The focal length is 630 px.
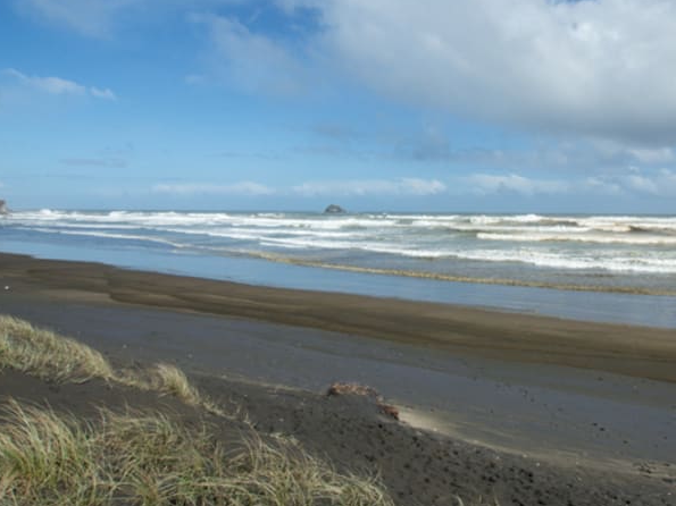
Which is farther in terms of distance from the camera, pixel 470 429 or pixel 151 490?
pixel 470 429

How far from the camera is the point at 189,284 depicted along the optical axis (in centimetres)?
1997

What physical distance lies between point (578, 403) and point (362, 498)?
5052 millimetres

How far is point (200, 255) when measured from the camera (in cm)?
3090

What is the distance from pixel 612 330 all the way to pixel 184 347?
819 cm

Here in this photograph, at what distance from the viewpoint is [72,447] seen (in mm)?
4142

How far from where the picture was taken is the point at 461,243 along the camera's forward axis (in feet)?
125

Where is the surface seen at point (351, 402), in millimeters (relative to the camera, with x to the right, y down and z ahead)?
(183, 1708, 7318)

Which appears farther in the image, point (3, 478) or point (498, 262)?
point (498, 262)

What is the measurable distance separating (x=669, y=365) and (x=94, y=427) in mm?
8597

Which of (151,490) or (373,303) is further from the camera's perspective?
(373,303)

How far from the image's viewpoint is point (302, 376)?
938 cm

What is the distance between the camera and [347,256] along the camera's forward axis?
2988 centimetres

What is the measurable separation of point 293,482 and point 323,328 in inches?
360

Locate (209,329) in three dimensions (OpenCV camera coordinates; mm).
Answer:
(-2462, 1507, 12983)

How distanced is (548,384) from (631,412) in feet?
4.80

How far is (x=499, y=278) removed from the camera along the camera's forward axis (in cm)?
2104

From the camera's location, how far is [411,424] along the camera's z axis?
6.93m

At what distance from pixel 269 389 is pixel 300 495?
4239 millimetres

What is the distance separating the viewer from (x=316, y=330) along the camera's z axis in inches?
511

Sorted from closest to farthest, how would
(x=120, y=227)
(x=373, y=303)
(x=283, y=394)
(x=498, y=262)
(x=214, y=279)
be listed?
(x=283, y=394), (x=373, y=303), (x=214, y=279), (x=498, y=262), (x=120, y=227)

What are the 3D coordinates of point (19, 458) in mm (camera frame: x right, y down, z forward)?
(-1775, 1167, 3919)

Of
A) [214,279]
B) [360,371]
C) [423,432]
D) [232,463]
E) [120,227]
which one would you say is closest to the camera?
[232,463]
